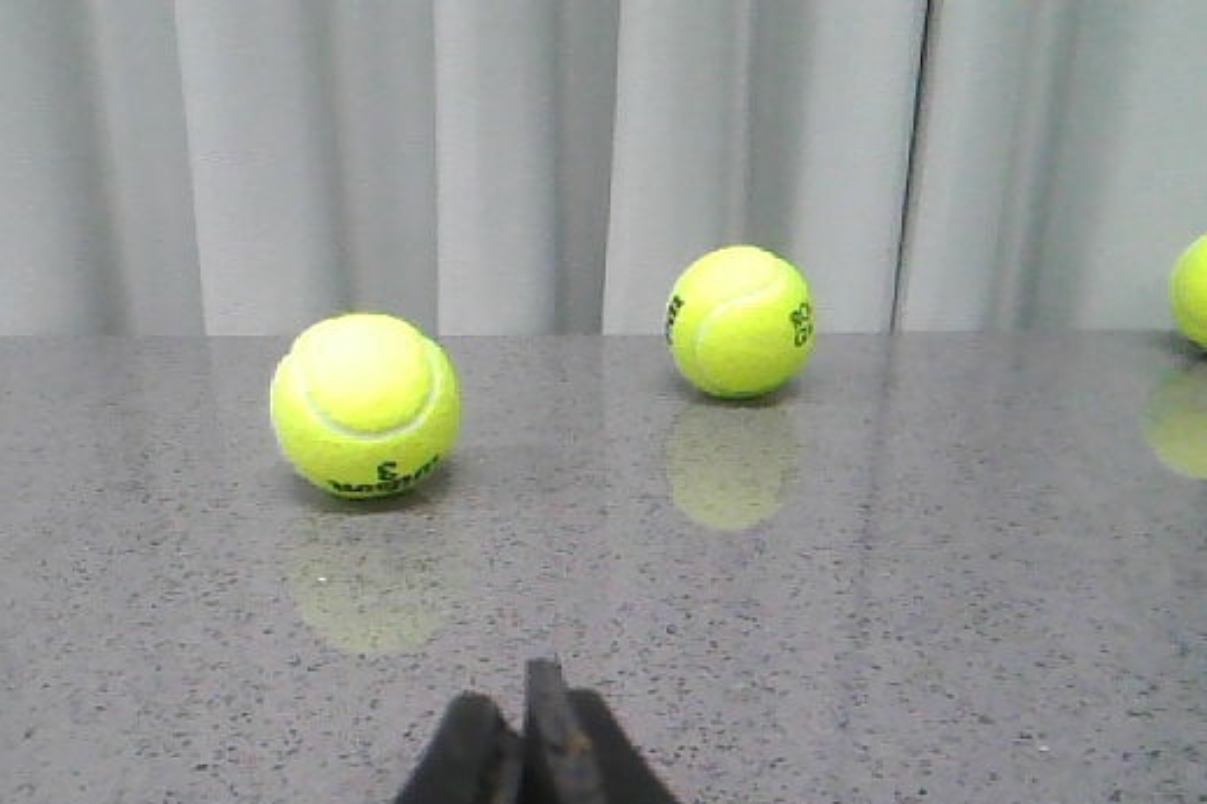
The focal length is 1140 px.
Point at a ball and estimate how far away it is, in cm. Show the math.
Location: (364, 395)
Endpoints: (271, 405), (460, 405)
Size in the image = 460 - 271 = 189 px
Physical size ≈ 6.8 cm
Depth = focal length * physical size / size in the image = 1140 * 6.8 / 189 = 41.0 cm
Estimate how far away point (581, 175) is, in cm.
63.8
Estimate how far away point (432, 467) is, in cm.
42.7
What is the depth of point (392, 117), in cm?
62.5
